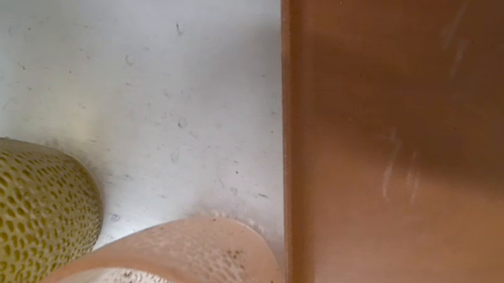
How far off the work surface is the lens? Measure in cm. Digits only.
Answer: 15.9
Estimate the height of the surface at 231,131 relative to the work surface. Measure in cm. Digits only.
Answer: 0.0
